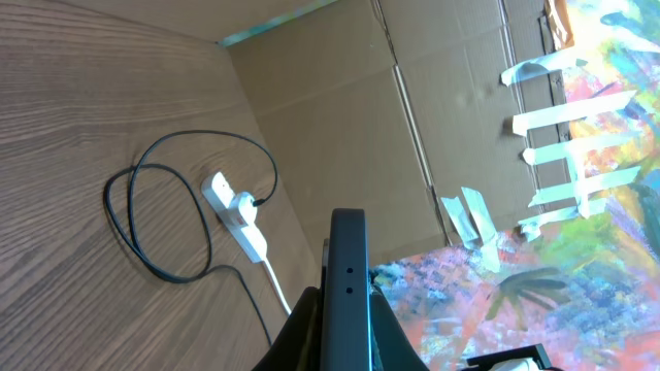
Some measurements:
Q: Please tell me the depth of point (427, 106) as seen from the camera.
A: 960 millimetres
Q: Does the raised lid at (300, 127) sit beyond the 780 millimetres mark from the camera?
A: This photo doesn't show any raised lid.
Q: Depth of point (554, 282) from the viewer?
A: 1116 millimetres
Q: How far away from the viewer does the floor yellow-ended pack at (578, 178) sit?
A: I don't see the floor yellow-ended pack anywhere in the frame.
